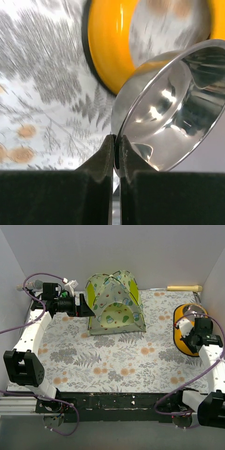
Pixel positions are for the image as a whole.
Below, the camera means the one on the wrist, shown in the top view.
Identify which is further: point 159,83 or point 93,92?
point 93,92

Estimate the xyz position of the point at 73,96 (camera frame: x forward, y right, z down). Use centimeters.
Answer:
(25.4, -5.3, -2.2)

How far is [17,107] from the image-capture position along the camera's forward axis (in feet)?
0.767

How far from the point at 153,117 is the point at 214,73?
7.3cm

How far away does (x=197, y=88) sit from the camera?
192 millimetres

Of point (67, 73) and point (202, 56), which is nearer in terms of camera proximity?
point (202, 56)

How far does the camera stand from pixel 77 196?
0.104 ft

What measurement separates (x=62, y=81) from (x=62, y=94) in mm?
17

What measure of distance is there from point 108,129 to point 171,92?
0.135 metres

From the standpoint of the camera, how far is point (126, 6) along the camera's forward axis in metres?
0.188

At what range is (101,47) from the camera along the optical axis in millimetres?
218

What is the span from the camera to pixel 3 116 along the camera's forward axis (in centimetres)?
23.2

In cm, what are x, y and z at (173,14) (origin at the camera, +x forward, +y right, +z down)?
(25.5, 8.5, -13.7)

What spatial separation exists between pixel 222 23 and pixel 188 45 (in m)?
0.055

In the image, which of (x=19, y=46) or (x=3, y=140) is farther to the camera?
(x=3, y=140)

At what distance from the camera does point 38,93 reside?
0.773ft

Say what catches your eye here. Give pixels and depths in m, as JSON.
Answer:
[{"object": "steel bowl", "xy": [180, 107], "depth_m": 0.207}]

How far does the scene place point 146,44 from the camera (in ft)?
0.852
